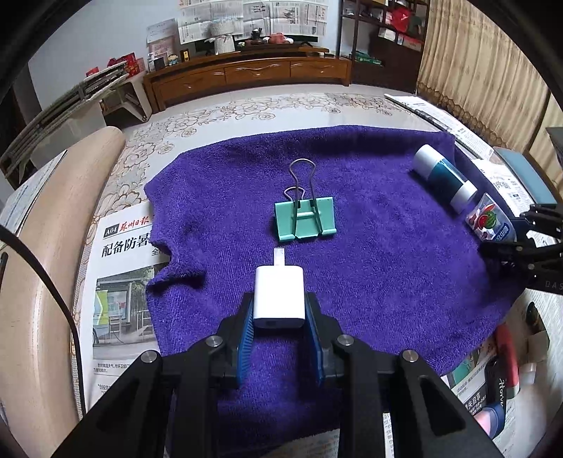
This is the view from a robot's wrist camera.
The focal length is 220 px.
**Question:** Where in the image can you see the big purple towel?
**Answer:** (x=387, y=246)

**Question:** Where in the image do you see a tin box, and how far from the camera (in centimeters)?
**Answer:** not visible

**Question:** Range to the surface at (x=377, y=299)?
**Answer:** 12.7 centimetres

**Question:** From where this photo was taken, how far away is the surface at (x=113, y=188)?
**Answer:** 20.7 centimetres

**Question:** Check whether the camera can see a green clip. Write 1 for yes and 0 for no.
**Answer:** 1

